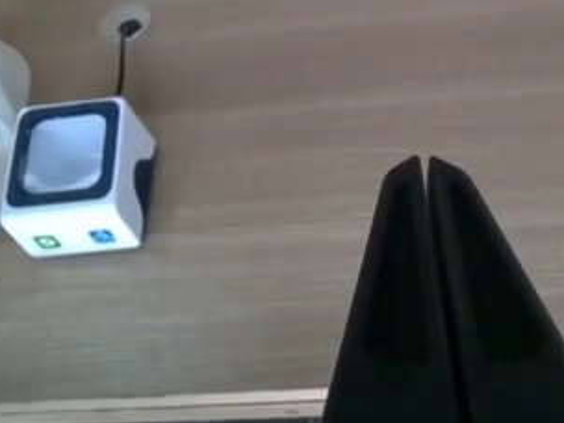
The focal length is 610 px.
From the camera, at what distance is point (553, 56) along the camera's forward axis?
535 millimetres

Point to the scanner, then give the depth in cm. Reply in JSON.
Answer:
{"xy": [76, 179], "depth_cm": 49.7}

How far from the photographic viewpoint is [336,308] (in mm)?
455

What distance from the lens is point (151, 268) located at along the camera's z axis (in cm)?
50.8

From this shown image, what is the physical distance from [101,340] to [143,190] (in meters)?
0.127

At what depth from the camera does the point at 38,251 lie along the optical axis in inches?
20.61

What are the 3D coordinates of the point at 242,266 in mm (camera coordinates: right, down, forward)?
(-30, 43, 491)

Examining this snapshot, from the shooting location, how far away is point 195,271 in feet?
1.632

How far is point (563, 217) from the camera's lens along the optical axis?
45.1 cm

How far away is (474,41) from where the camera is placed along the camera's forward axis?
564 millimetres

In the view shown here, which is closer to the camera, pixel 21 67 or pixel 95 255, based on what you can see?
pixel 95 255

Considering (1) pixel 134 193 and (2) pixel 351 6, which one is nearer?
(1) pixel 134 193

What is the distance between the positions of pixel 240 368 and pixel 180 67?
318 millimetres

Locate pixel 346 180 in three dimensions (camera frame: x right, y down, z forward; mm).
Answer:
(55, -26, 512)

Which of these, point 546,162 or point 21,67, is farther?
point 21,67

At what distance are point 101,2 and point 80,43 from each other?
6.2 centimetres

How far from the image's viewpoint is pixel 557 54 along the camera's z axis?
1.757ft

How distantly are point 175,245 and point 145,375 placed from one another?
0.107m
